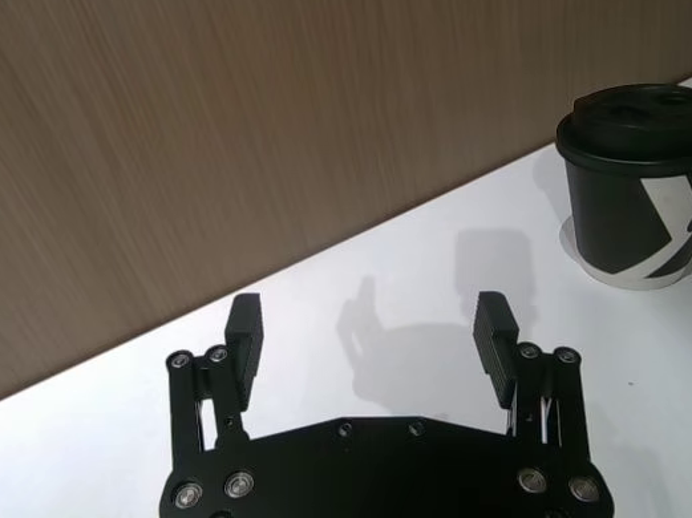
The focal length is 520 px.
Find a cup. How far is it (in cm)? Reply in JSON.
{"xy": [644, 214], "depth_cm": 28.1}
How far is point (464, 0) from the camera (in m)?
0.40
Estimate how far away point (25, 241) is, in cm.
32.2
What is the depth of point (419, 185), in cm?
45.1
